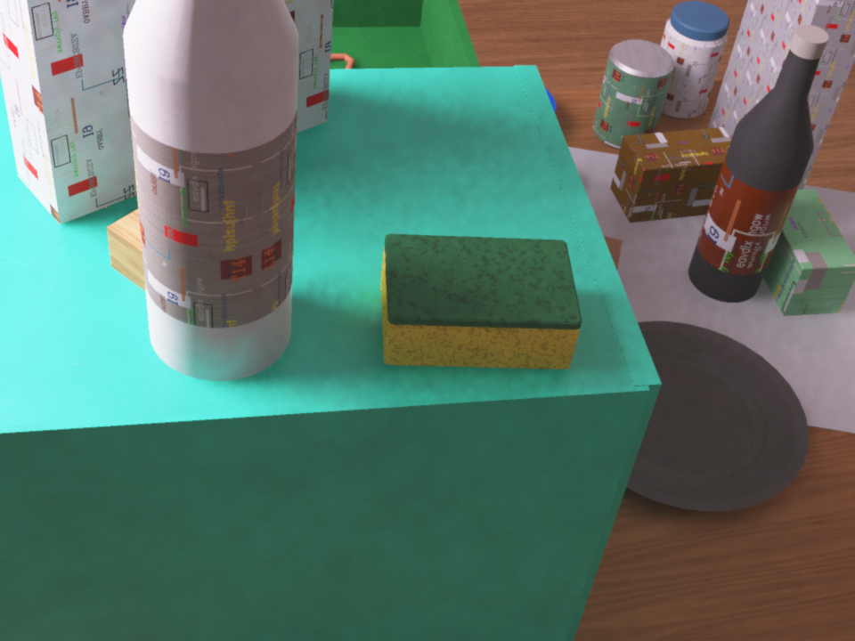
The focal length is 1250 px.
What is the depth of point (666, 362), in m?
1.23
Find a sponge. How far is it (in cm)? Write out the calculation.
Position in the image: (478, 302)
Edges: (381, 299), (578, 304)
Size in the image = √((578 − 381)² + (304 − 299)²) = 197 px
Real size ≈ 10.5 cm
Depth = focal length × real size ÷ size in the image = 1250 × 10.5 ÷ 197 = 66.6 cm
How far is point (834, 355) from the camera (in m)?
1.26
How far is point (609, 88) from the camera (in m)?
1.43
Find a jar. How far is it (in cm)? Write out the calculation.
Position in the image: (693, 56)
Edges: (670, 55), (718, 67)
Size in the image = √((718 − 670)² + (67 − 55)²) = 49 px
Real size ≈ 6.0 cm
Depth = focal length × real size ÷ size in the image = 1250 × 6.0 ÷ 49 = 153.1 cm
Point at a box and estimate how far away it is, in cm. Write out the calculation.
Position in the image: (810, 261)
Edges: (794, 314), (832, 218)
Size in the image = √((832 − 794)² + (314 − 218)²) = 103 px
Real size ≈ 11.0 cm
Depth = focal length × real size ÷ size in the image = 1250 × 11.0 ÷ 103 = 133.5 cm
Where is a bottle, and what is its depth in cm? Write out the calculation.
Position in the image: (759, 179)
Edges: (727, 150), (802, 175)
Size in the image = √((802 − 727)² + (175 − 150)²) = 79 px
Real size ≈ 7.5 cm
Depth = focal length × real size ÷ size in the image = 1250 × 7.5 ÷ 79 = 118.7 cm
